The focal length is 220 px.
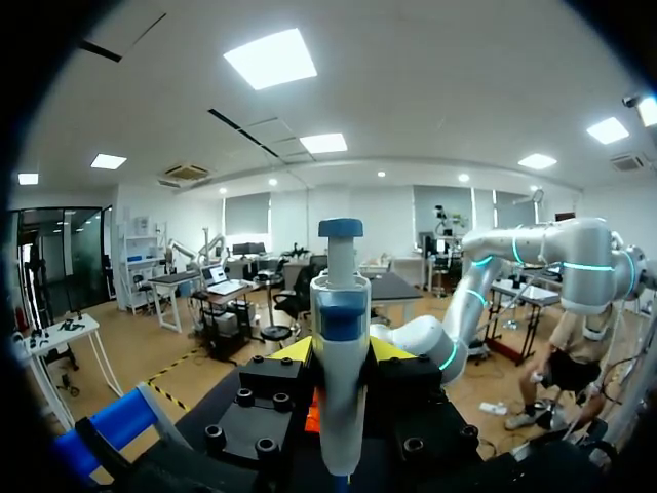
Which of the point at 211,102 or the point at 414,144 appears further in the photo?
the point at 414,144

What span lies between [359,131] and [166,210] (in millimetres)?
4504

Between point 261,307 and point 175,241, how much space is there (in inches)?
78.11

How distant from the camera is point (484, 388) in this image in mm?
1312

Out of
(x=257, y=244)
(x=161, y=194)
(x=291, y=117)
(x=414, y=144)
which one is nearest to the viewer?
(x=291, y=117)

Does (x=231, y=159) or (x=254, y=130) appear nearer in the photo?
(x=254, y=130)

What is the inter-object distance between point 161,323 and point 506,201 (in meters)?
7.991

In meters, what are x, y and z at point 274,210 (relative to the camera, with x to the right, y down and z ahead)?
(-1.651, -1.204, 5.308)

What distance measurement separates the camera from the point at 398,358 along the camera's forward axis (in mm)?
79

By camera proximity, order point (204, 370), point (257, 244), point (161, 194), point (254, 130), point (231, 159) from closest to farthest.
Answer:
point (204, 370) → point (254, 130) → point (231, 159) → point (161, 194) → point (257, 244)

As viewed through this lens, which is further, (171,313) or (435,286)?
(435,286)

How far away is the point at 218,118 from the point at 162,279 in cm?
235.0

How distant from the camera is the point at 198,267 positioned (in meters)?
2.322

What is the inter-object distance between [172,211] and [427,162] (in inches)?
219.71

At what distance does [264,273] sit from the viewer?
2.528m

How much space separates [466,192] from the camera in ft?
15.758

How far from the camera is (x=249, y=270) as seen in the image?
5084 millimetres

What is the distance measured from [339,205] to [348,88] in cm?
359.3

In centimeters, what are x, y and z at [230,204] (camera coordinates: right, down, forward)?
(-302.4, -145.4, 540.3)

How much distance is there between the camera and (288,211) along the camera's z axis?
17.309 feet

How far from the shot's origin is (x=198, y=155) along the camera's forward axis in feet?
8.542

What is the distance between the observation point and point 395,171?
12.894 ft

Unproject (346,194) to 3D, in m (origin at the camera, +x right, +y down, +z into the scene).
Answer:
(0.169, -1.507, 5.106)
